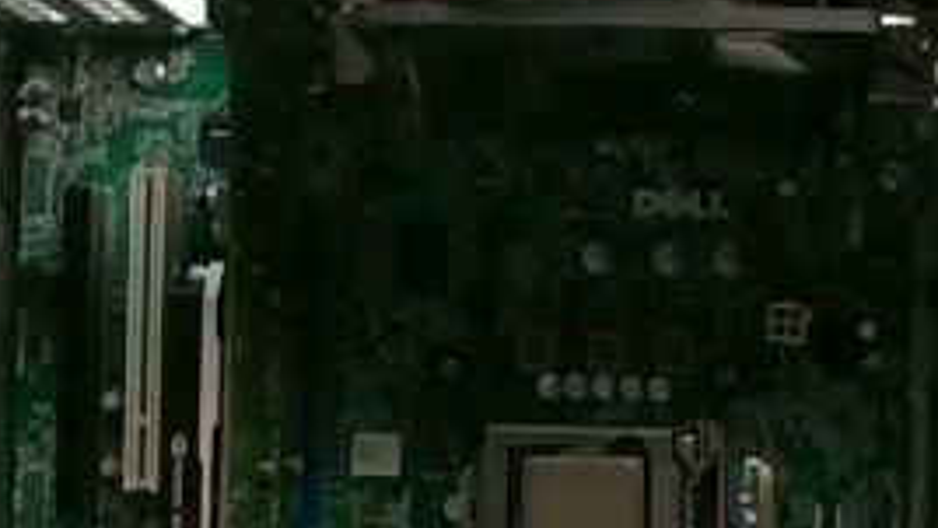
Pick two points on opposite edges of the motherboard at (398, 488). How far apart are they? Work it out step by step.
True span ≈ 24.3 cm
Endpoints: (14, 474), (910, 508)
Span in pixels = √((910 − 14)² + (508 − 474)²) = 897 px
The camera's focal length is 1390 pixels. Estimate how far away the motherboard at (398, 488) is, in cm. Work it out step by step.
Depth = focal length × true span ÷ span in pixels = 1390 × 24.3 ÷ 897 = 37.7 cm
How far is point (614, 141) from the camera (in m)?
0.377
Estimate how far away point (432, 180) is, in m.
0.377
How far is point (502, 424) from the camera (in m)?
0.375
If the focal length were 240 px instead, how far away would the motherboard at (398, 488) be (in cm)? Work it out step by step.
Depth = focal length × true span ÷ span in pixels = 240 × 24.3 ÷ 897 = 6.5 cm
